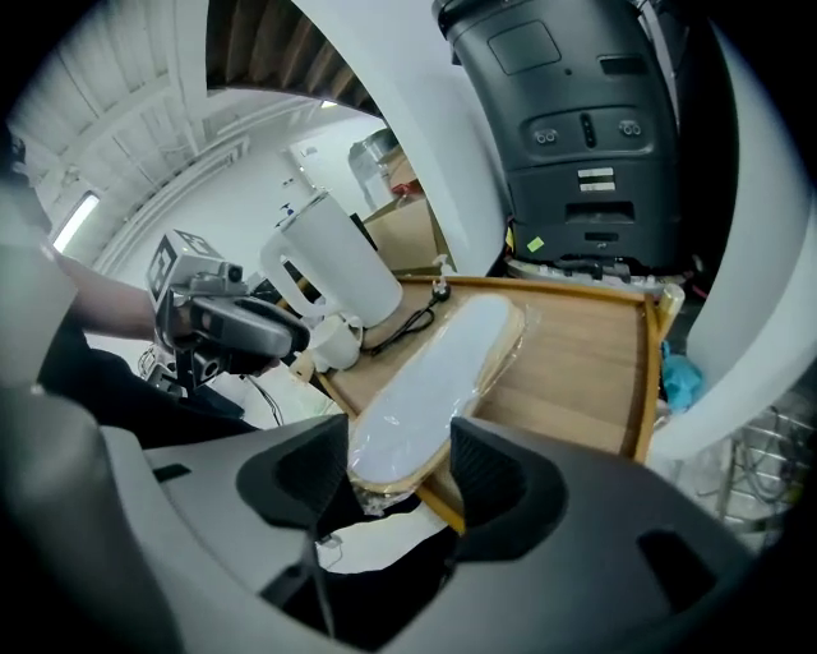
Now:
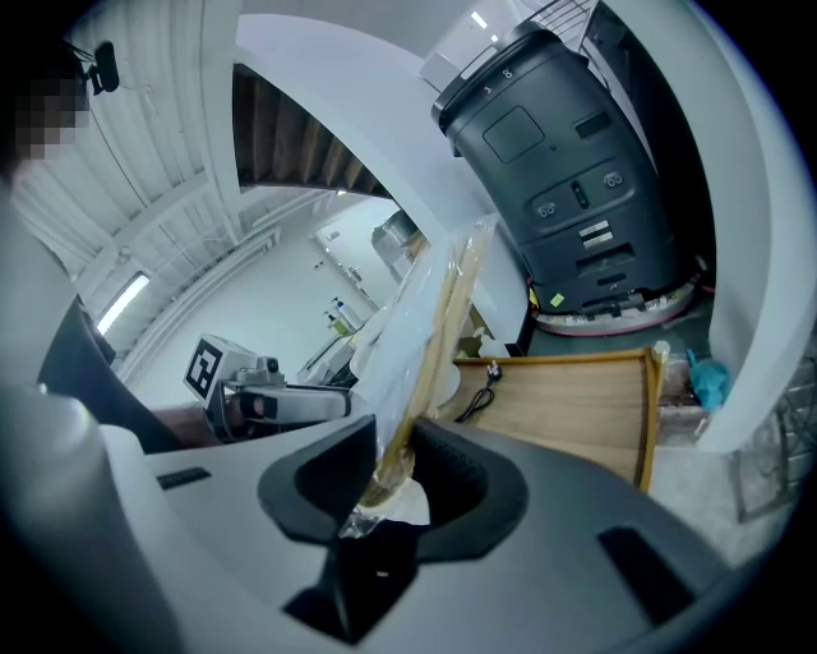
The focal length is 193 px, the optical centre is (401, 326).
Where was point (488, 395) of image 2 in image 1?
[427, 317]
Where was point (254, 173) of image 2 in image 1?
[226, 74]
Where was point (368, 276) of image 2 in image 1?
[341, 201]
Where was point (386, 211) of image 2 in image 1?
[371, 128]
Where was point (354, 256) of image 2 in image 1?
[329, 175]
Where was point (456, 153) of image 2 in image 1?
[454, 60]
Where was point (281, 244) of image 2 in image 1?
[248, 156]
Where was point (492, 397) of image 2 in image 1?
[431, 321]
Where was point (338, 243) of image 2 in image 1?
[314, 160]
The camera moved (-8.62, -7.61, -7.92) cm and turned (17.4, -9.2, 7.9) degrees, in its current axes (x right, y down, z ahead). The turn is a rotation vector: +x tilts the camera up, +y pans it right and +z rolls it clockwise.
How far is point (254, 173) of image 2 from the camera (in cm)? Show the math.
In image 1: (226, 74)
Lens distortion: too large to triangulate
Depth ≈ 131.0 cm
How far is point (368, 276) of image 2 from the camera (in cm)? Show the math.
In image 1: (341, 201)
Lens distortion: too large to triangulate
Depth ≈ 339.0 cm
